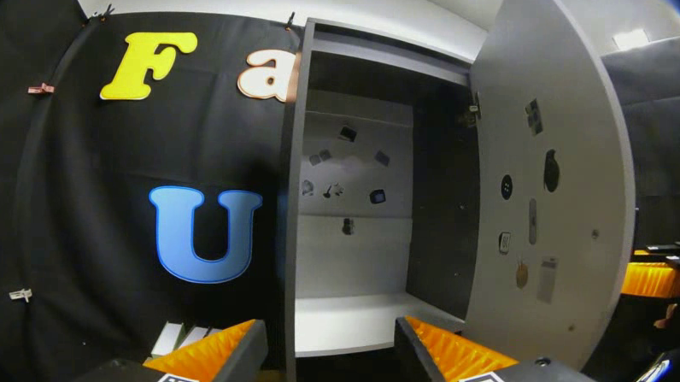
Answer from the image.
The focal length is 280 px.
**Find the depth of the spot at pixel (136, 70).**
The camera is 591 mm from the spot at pixel (136, 70).

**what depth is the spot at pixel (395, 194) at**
Looks like 750 mm.

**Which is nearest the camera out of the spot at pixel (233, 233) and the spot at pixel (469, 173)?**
The spot at pixel (469, 173) is closer.

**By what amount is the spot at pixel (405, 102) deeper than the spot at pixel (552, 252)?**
Depth difference is 446 mm.

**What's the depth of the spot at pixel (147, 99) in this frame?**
Maybe 619 mm.

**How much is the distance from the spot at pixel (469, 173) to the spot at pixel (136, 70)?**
~978 mm

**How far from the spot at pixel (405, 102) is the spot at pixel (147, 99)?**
roughly 769 mm

